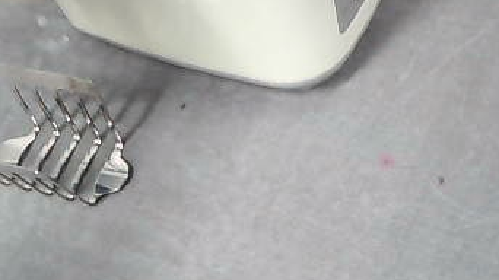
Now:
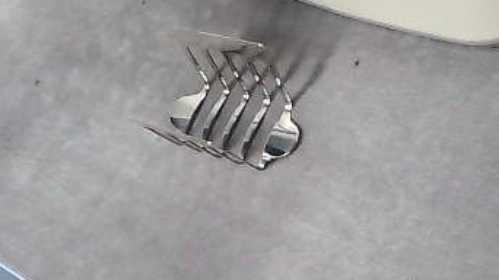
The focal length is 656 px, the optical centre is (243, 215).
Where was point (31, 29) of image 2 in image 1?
out of view
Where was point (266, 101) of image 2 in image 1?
[97, 141]
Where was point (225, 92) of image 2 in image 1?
[55, 134]
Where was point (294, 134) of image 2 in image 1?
[124, 172]
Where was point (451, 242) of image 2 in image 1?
[273, 261]
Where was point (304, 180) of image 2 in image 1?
[135, 213]
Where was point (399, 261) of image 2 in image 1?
out of view
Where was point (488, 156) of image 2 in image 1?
[301, 184]
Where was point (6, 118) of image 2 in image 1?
out of view
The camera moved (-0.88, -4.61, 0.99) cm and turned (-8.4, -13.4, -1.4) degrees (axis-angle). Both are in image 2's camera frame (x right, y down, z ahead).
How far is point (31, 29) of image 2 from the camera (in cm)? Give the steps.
Match in image 1: out of view, so can't triangulate
Depth ≈ 63.8 cm
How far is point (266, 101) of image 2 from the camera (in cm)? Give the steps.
Match in image 1: (97, 141)
Lens distortion: small
Without the rotation = (97, 141) rotated by (8.4, 13.4, 1.4) degrees = (254, 42)
Parallax in y = 42 − 101 = -59 px
Pixels from centre = 42 − 215 = -173 px
Depth = (focal length × move down − pixels from centre × move ahead) ÷ parallax = (656 × (-4.61) − (-173) × 0.99) ÷ (-59) = (-3024.16 − (-171.27)) ÷ (-59) = -2852.89 ÷ (-59) = 48.4 cm
